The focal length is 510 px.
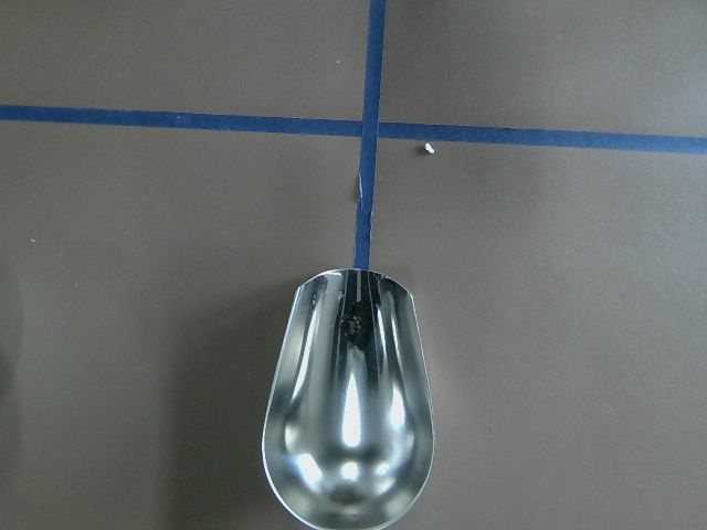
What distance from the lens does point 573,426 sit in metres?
0.32

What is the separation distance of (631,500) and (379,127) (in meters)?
0.29

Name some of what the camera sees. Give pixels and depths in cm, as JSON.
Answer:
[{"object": "empty metal scoop", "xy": [348, 410], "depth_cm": 30.4}]

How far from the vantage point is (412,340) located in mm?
313

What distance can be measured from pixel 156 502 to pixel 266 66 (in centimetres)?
29.1

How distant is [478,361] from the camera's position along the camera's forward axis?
32.4 centimetres

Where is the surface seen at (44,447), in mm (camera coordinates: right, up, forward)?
(-204, -121, 335)

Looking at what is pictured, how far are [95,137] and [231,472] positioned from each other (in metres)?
0.23

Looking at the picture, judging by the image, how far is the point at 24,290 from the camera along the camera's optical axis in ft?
1.09

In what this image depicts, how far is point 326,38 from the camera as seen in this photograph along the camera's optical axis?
12.74 inches

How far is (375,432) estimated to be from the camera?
0.996 ft

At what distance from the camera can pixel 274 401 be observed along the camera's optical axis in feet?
0.98

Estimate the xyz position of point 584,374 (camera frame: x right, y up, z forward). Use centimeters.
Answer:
(14.5, -7.0, 32.2)

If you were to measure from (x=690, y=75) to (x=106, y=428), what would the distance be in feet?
1.43

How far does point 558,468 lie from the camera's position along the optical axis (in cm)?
32.4
